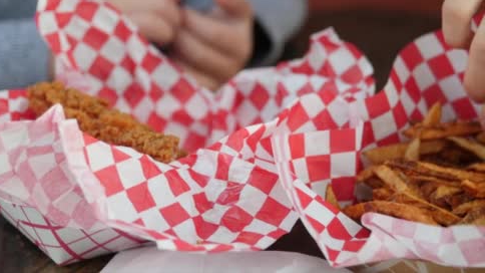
### Quick check: how far is the french fry at [390, 211] from the breaded chicken tender at [103, 120]?
A. 31cm
B. 18cm
B. 18cm

